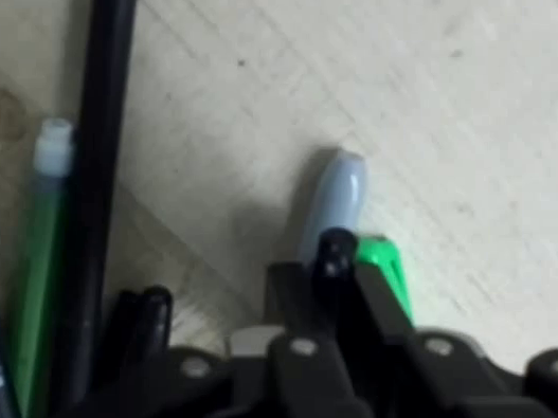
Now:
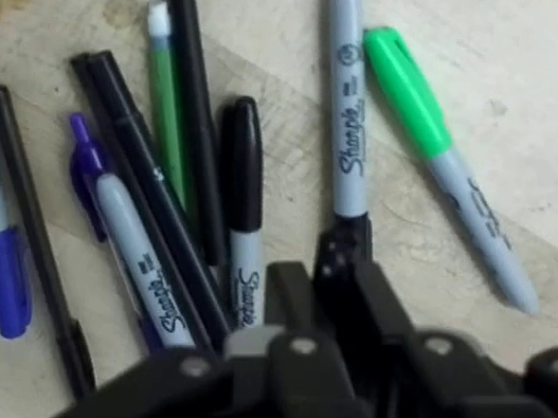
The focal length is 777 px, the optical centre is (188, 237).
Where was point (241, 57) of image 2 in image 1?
[167, 228]
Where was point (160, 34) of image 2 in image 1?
[51, 171]
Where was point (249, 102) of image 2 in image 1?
[162, 294]
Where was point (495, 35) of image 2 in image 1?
[516, 280]
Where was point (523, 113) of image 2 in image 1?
hidden
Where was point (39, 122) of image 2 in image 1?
out of view
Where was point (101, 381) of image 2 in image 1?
out of view
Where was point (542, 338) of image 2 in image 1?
out of view
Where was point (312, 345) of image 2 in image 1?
on the gripper
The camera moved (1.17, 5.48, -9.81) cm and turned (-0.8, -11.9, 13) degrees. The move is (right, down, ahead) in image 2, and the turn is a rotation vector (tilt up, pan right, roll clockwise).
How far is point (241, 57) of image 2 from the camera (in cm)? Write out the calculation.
In image 1: (167, 228)
Lens distortion: small
Corrected for the turn = (167, 228) rotated by (0.8, 11.9, -13) degrees = (326, 204)
Parallax in y = 204 − 57 = 147 px
Pixels from centre = 204 − 237 = -33 px
Depth = (focal length × move down − pixels from centre × move ahead) ÷ parallax = (777 × 5.48 − (-33) × (-9.81)) ÷ 147 = (4257.96 − 323.73) ÷ 147 = 3934.23 ÷ 147 = 26.8 cm
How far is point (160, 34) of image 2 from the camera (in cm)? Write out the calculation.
In image 1: (51, 171)
Lens distortion: small
Corrected for the turn = (51, 171) rotated by (0.8, 11.9, -13) degrees = (200, 175)
Parallax in y = 175 − 34 = 141 px
Pixels from centre = 175 − 237 = -62 px
Depth = (focal length × move down − pixels from centre × move ahead) ÷ parallax = (777 × 5.48 − (-62) × (-9.81)) ÷ 141 = (4257.96 − 608.22) ÷ 141 = 3649.74 ÷ 141 = 25.9 cm
